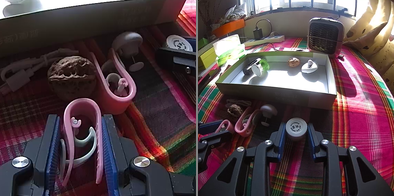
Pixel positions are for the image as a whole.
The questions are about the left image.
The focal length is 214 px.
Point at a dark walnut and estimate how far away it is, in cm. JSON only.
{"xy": [71, 81], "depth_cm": 12.4}
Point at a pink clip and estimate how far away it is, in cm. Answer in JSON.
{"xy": [81, 105], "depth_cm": 12.1}
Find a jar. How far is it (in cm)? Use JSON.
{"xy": [179, 43], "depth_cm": 17.1}
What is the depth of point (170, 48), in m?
0.16
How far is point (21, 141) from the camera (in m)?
0.12
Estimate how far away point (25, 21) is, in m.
0.14
